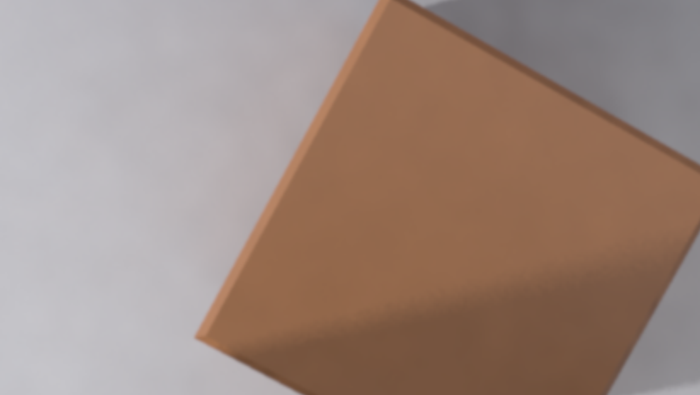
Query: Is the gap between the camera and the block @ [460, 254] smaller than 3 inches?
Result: no
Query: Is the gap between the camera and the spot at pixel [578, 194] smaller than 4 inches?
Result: no
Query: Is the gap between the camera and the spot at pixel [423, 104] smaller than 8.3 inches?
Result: yes
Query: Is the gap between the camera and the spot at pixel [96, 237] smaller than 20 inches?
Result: yes
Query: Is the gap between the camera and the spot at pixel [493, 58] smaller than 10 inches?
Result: yes
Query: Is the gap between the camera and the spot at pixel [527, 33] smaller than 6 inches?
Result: no
